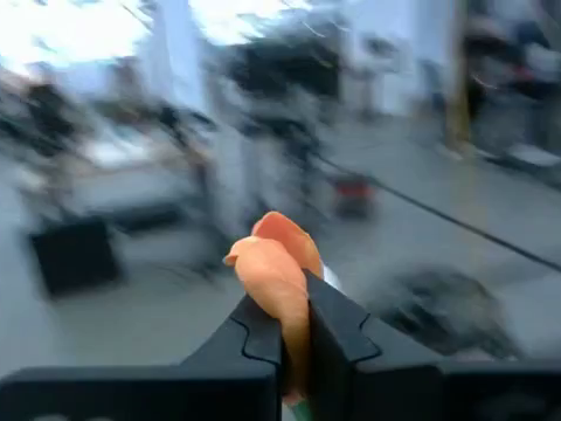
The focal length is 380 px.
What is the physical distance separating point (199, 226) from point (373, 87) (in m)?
3.844

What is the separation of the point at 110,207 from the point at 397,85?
178.76 inches

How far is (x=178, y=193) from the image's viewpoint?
8.903 ft

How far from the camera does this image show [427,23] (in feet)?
17.332

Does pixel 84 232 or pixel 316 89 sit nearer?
pixel 84 232

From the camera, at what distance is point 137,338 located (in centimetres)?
204.9

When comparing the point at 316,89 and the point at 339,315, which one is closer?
the point at 339,315

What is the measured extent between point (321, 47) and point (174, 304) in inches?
77.71

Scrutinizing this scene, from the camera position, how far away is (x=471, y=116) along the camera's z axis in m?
4.622

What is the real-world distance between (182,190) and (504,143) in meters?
3.781

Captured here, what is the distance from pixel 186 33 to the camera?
12.425ft

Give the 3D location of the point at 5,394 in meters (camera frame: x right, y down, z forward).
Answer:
(-0.026, 0.017, 0.032)

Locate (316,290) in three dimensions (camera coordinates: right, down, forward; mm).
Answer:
(8, 19, 88)

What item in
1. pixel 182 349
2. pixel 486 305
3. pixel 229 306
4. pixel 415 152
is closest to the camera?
pixel 486 305

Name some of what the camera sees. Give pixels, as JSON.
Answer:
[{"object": "orange tulip", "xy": [272, 263]}]

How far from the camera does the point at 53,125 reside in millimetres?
2462

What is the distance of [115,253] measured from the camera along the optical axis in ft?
8.074

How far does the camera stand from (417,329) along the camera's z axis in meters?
1.559
